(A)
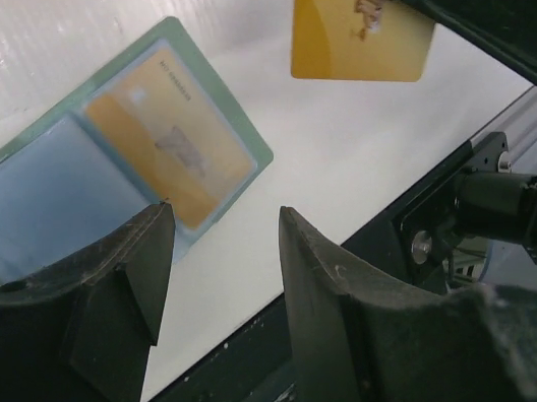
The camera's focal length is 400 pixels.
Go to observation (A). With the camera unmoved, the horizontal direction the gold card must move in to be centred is right.
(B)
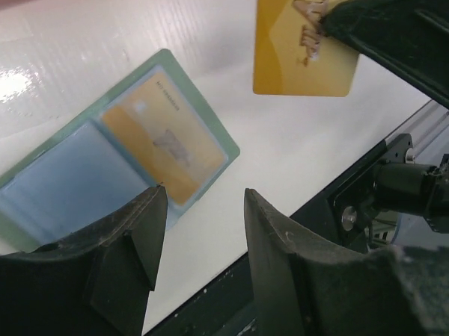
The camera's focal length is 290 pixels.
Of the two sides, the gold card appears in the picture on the left.
